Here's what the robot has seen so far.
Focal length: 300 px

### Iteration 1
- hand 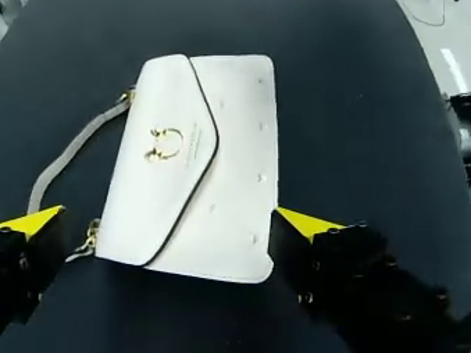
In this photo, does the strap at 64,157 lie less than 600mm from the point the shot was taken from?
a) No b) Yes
b
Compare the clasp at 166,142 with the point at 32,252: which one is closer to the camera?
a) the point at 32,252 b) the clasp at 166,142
a

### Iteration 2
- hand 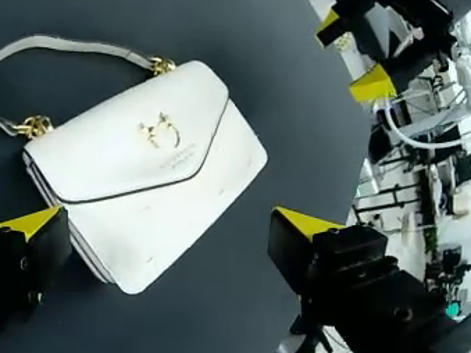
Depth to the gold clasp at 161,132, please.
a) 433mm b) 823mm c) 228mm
c
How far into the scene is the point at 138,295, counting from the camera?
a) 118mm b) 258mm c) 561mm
b
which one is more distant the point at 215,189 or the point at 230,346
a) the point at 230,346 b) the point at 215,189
a
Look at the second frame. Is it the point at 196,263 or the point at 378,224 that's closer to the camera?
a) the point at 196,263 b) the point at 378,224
a
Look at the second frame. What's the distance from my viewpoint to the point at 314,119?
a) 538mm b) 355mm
a
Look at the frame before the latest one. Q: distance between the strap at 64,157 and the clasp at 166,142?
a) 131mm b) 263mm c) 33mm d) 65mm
a
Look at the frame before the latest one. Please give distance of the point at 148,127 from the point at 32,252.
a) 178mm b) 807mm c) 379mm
a
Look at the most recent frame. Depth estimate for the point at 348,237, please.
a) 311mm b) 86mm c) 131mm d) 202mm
b
